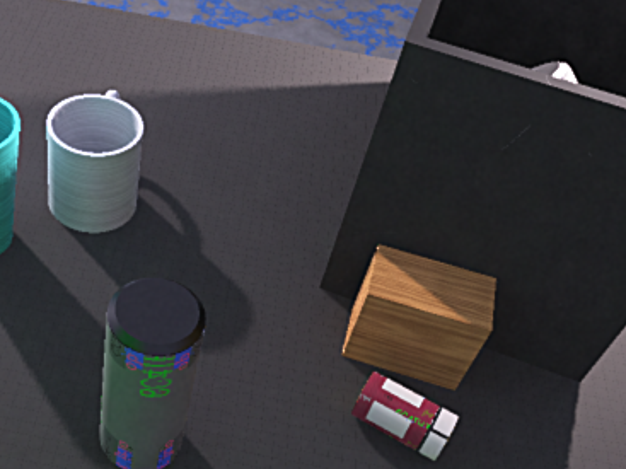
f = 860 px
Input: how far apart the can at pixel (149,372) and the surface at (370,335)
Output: 20.4 cm.
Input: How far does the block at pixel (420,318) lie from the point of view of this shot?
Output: 58.3 cm.
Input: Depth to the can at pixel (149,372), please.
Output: 44.2 cm.
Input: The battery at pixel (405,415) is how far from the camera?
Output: 56.4 cm.
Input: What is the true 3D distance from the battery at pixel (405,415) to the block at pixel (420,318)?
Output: 6.5 cm.
